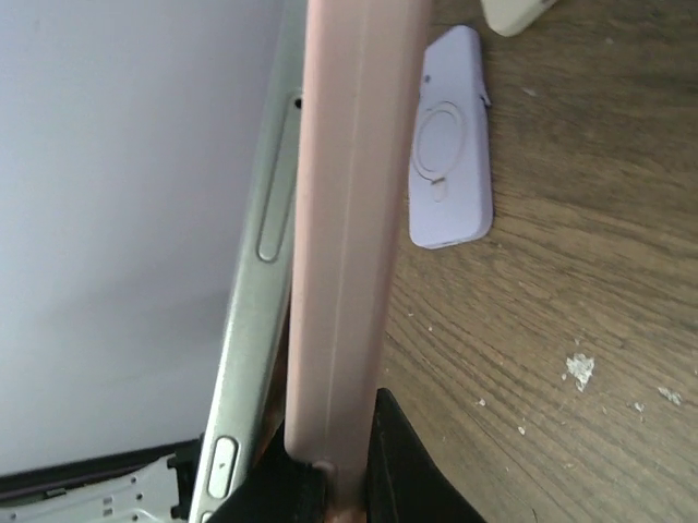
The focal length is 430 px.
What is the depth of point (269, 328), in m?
0.06
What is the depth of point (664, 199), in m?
0.20
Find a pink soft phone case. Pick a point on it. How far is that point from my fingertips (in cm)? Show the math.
Where the fingertips would meet: pixel (354, 414), depth ≈ 9.5 cm
Pink soft phone case: pixel (364, 44), depth ≈ 4.1 cm
Forward = object depth − fingertip depth = 4.1 − 9.5 = -5.4 cm
Right of the fingertips ≈ 0.0 cm
Down from the fingertips ≈ -5.6 cm
Total distance = √(forward² + right² + down²) = √((-5.4)² + 0.0² + (-5.6)²) = 7.8 cm
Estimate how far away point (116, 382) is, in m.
0.70
